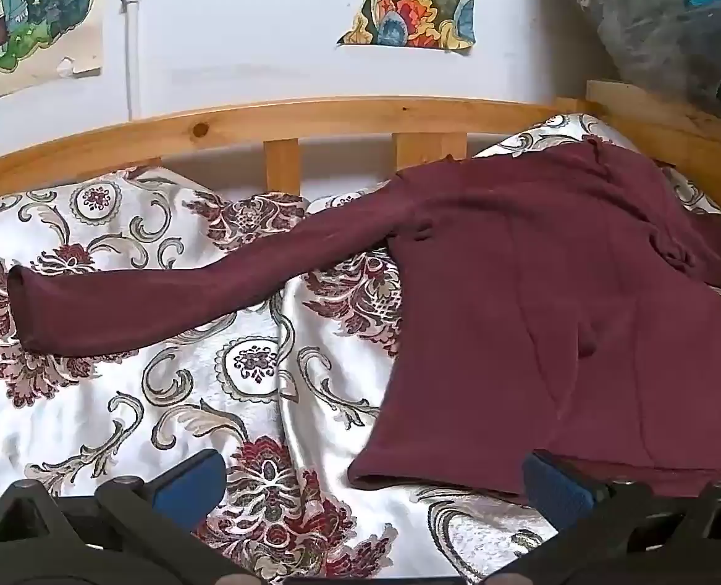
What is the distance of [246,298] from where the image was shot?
419mm

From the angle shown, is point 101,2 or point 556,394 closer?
point 556,394

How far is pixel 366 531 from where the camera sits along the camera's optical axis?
0.224m

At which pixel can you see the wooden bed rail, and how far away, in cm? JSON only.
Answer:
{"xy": [259, 122], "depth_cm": 57.1}

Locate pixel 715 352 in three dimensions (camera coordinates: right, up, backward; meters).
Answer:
(0.304, -0.042, -0.308)

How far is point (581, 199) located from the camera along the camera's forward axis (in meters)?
0.499

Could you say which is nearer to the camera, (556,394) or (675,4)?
(556,394)

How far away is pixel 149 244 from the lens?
478mm

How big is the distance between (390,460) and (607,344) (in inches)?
8.72

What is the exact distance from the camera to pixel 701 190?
518mm

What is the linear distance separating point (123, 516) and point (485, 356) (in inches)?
11.97

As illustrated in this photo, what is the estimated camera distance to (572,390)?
304mm

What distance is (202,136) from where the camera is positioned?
1.814 ft

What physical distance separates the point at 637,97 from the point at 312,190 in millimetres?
556

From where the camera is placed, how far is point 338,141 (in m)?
0.633

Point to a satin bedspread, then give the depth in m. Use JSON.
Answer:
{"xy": [134, 384], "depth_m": 0.325}

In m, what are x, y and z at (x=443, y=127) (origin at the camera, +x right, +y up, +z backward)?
(0.121, 0.248, -0.650)

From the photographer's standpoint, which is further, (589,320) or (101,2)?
(101,2)

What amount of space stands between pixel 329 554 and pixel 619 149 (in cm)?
58.7
